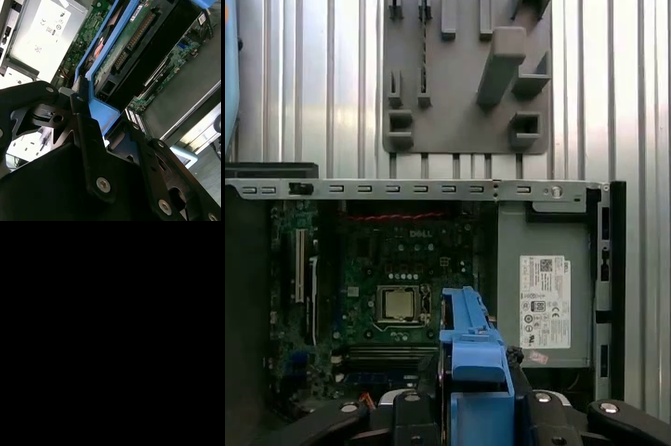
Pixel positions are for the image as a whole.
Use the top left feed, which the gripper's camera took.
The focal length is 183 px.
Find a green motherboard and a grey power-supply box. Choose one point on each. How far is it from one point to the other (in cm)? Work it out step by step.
Green motherboard: at (185, 48), depth ≈ 40.5 cm
Grey power-supply box: at (26, 41), depth ≈ 27.3 cm
Offset across the image ≈ 31.4 cm
Depth offset = 40.5 − 27.3 = 13.2 cm
Distance = √(offset across the image² + depth offset²) = √(31.4² + 13.2²) = 34.1 cm
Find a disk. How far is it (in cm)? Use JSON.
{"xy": [122, 51], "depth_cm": 12.8}
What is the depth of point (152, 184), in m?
0.08
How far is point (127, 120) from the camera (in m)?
0.14
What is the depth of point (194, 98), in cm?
32.5
